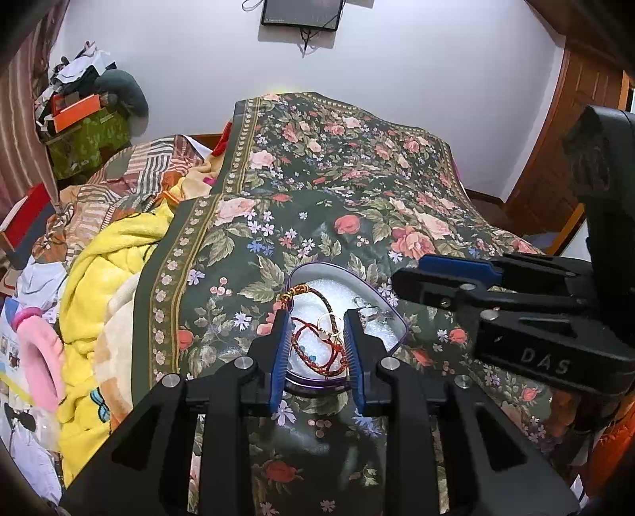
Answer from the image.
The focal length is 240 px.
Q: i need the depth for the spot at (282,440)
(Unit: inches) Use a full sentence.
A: The estimated depth of the spot at (282,440) from the camera is 4.9 in.
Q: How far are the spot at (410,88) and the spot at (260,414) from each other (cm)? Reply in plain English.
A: Straight-line distance, the spot at (410,88) to the spot at (260,414): 167.4 cm.
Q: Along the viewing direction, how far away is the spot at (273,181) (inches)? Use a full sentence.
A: The spot at (273,181) sits 17.5 in from the camera.
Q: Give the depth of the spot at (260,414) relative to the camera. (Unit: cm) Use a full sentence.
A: Looking through the camera, the spot at (260,414) is about 6.4 cm away.
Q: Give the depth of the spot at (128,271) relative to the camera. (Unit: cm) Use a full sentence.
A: The estimated depth of the spot at (128,271) from the camera is 25.3 cm.
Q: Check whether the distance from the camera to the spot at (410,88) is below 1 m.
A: No
